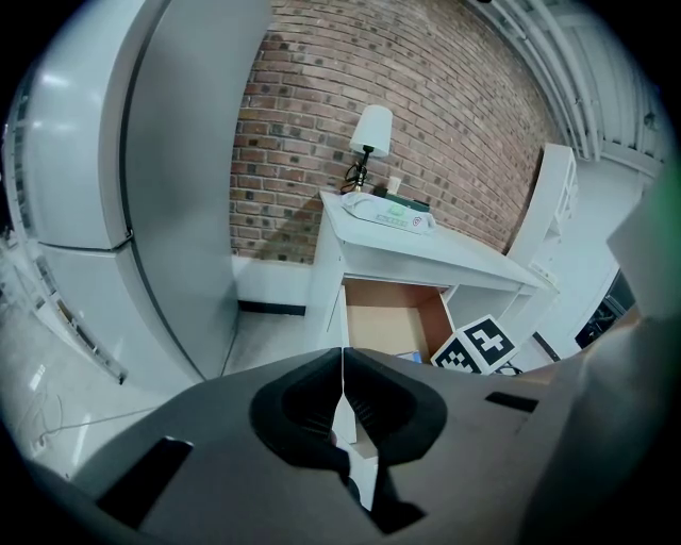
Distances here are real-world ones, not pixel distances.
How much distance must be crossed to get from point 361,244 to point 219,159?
2.029ft

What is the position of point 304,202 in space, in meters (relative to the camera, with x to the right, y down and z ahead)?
(-0.184, -0.326, 0.723)

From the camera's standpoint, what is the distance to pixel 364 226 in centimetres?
24.9

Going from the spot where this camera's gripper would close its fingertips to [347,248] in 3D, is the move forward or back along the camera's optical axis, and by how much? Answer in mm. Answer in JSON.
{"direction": "forward", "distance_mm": 151}

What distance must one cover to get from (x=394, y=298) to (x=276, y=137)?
30.78 inches

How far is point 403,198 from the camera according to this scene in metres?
0.648

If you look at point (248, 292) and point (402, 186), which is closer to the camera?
point (402, 186)

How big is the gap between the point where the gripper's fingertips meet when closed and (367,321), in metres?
0.323

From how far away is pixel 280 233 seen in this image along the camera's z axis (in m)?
0.777

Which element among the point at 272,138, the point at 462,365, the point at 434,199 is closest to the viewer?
the point at 462,365

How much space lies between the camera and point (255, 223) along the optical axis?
0.719 m

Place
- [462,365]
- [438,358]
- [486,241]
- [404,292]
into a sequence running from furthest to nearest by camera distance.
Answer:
1. [486,241]
2. [404,292]
3. [438,358]
4. [462,365]

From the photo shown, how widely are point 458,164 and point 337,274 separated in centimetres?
104.7

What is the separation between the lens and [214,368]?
0.520 metres

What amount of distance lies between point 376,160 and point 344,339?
30.76 inches

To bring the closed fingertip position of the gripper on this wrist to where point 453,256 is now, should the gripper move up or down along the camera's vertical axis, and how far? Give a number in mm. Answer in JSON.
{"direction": "up", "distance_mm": 79}

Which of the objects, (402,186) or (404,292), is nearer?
(404,292)

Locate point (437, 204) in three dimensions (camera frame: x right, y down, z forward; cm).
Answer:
(57.8, -40.3, 85.8)

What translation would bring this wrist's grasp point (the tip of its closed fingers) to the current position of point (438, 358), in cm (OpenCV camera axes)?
(11.3, 5.8, 6.1)

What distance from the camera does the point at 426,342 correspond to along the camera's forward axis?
0.428m

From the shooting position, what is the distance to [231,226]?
0.697 meters

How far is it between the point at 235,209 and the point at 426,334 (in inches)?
36.94

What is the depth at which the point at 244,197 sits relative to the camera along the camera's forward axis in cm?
64.3

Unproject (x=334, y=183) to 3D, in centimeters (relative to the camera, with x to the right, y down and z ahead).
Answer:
(-4.1, -41.2, 70.1)

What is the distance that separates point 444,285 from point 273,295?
35.12 inches

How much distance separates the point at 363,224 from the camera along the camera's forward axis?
0.849 feet

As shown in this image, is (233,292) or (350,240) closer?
(350,240)
